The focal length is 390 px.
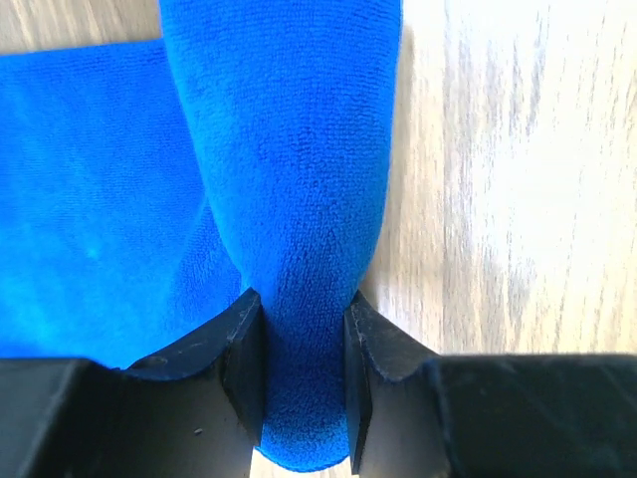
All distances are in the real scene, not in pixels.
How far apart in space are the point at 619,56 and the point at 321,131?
0.101 metres

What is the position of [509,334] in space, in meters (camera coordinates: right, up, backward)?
(0.078, -0.037, -0.161)

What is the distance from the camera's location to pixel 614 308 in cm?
15.0

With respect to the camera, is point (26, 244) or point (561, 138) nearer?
point (561, 138)

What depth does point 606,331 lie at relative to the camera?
153 millimetres

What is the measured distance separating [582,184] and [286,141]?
0.352ft

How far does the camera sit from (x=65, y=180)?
17.3 centimetres

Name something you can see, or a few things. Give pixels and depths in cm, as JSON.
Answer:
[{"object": "blue towel", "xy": [299, 199], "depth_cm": 11.5}]

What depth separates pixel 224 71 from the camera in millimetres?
113

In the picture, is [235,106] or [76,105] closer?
[235,106]

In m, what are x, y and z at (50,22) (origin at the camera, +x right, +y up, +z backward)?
(-0.108, 0.088, -0.153)

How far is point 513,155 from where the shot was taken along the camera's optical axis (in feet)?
0.457

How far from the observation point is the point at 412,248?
15.7cm

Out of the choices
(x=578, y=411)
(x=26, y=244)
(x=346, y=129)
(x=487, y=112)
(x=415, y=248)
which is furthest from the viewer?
(x=26, y=244)

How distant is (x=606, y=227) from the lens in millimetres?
141

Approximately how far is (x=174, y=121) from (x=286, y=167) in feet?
0.226

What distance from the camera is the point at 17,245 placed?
188mm

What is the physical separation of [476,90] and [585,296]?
0.296 feet
